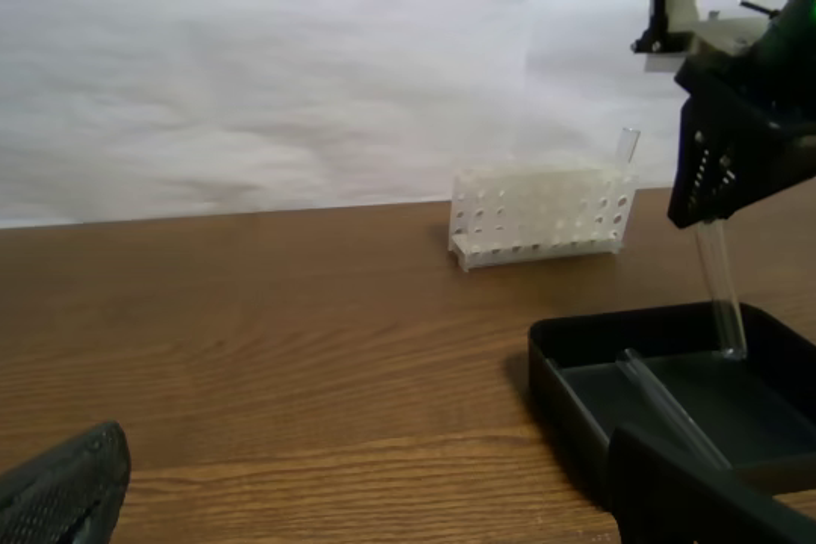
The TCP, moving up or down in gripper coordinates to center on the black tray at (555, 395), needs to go 134 mm down.
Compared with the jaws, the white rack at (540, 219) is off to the right.
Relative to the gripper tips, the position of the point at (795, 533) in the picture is lower.
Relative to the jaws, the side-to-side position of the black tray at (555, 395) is 111 mm right.
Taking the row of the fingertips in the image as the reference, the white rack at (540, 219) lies above it.
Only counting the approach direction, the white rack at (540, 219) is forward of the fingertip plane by 393 mm.
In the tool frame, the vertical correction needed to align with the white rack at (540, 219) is 94 mm down.
